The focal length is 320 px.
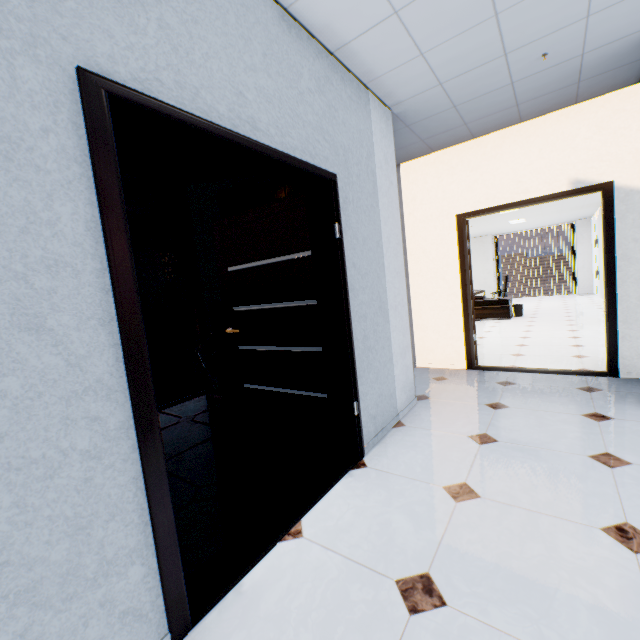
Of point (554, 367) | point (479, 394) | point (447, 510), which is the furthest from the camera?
point (554, 367)

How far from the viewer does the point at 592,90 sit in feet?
10.5

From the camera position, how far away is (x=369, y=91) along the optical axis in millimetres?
2822

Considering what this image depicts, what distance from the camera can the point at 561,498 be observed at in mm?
1806

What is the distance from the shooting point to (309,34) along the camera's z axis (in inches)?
83.8

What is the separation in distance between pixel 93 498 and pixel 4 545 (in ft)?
0.71

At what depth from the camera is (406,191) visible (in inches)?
183

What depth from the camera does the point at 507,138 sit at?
12.7 feet

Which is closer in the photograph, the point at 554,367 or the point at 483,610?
the point at 483,610

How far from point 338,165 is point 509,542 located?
8.17ft

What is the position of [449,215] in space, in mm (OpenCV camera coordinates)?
(1761, -1421, 4352)

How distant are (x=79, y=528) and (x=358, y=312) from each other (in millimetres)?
1985

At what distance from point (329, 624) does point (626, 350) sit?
4085 millimetres

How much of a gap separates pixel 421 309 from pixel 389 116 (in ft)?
8.45

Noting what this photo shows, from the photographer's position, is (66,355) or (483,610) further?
(483,610)

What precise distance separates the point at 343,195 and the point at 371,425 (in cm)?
184

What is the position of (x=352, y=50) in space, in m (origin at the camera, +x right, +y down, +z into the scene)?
(0.24, -1.95, 2.31)

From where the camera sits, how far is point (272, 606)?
1360 millimetres

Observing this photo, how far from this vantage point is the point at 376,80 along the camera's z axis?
2.68 metres

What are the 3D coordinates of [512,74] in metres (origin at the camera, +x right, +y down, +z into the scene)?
(1.69, -2.15, 2.80)

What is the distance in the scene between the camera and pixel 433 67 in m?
2.60

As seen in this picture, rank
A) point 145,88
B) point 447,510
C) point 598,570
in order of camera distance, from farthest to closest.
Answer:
point 447,510 → point 598,570 → point 145,88
